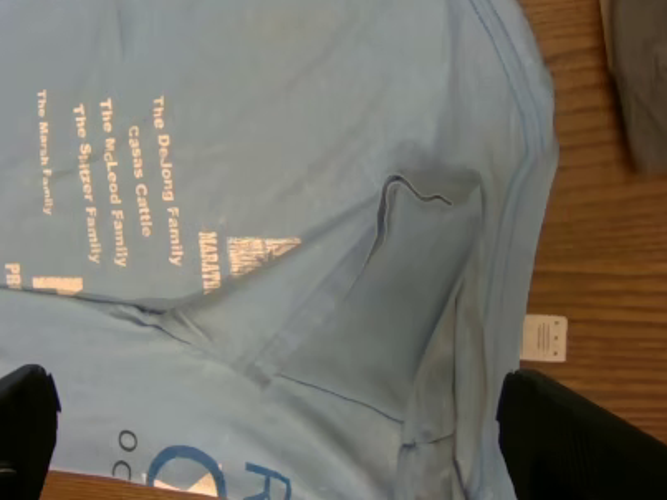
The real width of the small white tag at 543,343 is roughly 2 cm.
